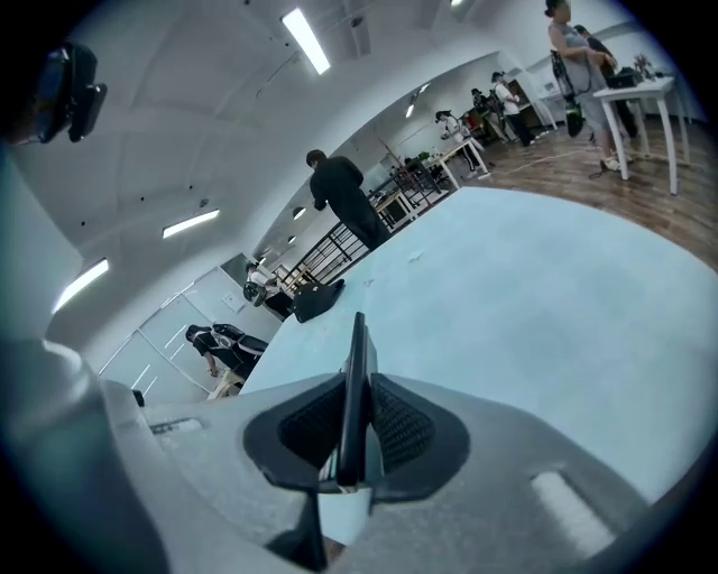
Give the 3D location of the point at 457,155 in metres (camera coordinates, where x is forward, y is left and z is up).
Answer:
(3.716, -2.723, 3.802)

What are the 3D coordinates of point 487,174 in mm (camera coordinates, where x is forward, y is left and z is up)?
(2319, -2292, 2083)

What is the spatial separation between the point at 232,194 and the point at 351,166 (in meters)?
3.619

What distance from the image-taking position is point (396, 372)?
0.697 feet

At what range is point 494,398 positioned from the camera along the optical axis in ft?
0.366

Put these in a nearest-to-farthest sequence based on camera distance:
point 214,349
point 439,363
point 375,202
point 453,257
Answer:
point 439,363, point 453,257, point 214,349, point 375,202

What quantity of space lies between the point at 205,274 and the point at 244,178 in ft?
7.676

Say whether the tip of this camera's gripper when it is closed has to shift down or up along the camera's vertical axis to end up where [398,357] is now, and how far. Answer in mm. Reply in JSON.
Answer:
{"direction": "down", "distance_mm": 45}

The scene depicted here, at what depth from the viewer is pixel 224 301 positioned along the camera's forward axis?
9.938 ft

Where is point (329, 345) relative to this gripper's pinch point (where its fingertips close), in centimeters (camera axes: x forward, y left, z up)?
(28.8, 7.1, -8.6)

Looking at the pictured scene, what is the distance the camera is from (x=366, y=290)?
476 millimetres

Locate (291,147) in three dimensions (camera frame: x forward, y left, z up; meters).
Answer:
(2.797, 1.472, 2.959)

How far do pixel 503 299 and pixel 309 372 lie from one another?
40.0 centimetres

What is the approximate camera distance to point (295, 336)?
2.045ft

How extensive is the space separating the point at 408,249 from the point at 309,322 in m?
0.452

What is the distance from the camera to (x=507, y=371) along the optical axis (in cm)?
11.9

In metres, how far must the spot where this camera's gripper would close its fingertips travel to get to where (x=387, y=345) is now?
0.169

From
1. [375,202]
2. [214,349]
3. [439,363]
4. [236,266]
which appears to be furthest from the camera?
[236,266]

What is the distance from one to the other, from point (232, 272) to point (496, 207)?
4.651 metres

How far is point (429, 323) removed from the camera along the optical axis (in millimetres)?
237

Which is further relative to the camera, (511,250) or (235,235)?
(235,235)

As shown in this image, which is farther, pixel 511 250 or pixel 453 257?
pixel 453 257

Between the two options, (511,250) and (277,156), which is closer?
(511,250)

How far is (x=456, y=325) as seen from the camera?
20.0cm

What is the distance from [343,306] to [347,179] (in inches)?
63.47

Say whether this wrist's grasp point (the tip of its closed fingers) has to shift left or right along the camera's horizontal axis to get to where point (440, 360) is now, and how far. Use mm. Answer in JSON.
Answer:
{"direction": "right", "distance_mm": 100}

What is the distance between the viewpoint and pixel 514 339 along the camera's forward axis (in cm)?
13.3
